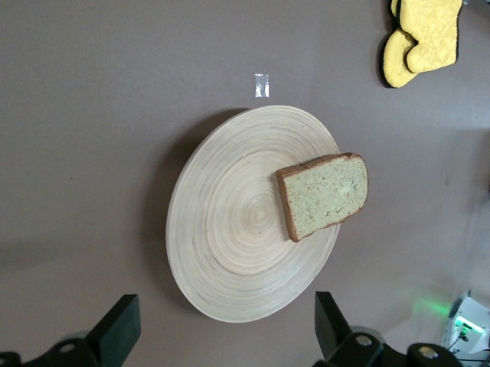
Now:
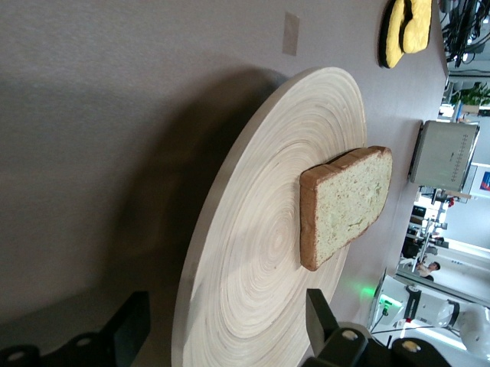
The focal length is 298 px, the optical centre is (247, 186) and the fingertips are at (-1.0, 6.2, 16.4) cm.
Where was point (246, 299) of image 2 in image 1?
[233, 246]
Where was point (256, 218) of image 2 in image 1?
[234, 195]
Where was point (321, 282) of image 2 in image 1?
[310, 255]
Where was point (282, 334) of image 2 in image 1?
[272, 282]
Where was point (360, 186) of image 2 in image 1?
[331, 182]
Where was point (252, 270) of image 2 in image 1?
[236, 228]
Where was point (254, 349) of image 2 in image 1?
[241, 283]
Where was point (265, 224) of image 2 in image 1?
[244, 201]
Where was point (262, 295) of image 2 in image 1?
[248, 249]
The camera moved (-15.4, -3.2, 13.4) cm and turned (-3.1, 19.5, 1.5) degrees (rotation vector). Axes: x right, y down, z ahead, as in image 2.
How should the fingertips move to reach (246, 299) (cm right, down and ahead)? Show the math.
Same point in image 1: (233, 246)
Lens distortion: small
Corrected for the turn = (233, 246) rotated by (3.1, -19.5, -1.5) degrees = (128, 235)
Parallax in x = 128 - 246 = -118 px
Pixels from centre = 128 - 247 = -119 px
Depth = (focal length * move right - pixels from centre * move ahead) / parallax = (298 * (-15.4) - (-119) * 13.4) / (-118) = (-4589.2 - (-1594.6)) / (-118) = -2994.6 / (-118) = 25.4 cm
Right of the camera = (x - centre x) * depth / focal length = (246 - 247) * 25.4 / 298 = -0.1 cm
Down from the camera = (y - centre y) * depth / focal length = (299 - 186) * 25.4 / 298 = 9.6 cm
Offset = (right, down, depth) - fingertips = (-0.1, 9.6, 25.4) - (-1.0, 6.2, 16.4) = (0.9, 3.4, 9.0) cm
Is that point where the fingertips would close? no
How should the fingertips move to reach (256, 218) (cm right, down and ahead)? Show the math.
Same point in image 1: (234, 195)
Lens distortion: small
Corrected for the turn = (234, 195) rotated by (3.1, -19.5, -1.5) degrees = (127, 181)
Parallax in x = 127 - 256 = -129 px
Pixels from centre = 127 - 247 = -120 px
Depth = (focal length * move right - pixels from centre * move ahead) / parallax = (298 * (-15.4) - (-120) * 13.4) / (-129) = (-4589.2 - (-1608)) / (-129) = -2981.2 / (-129) = 23.1 cm
Right of the camera = (x - centre x) * depth / focal length = (256 - 247) * 23.1 / 298 = 0.7 cm
Down from the camera = (y - centre y) * depth / focal length = (218 - 186) * 23.1 / 298 = 2.5 cm
Offset = (right, down, depth) - fingertips = (0.7, 2.5, 23.1) - (-1.0, 6.2, 16.4) = (1.7, -3.7, 6.7) cm
Is that point where the fingertips would close? no
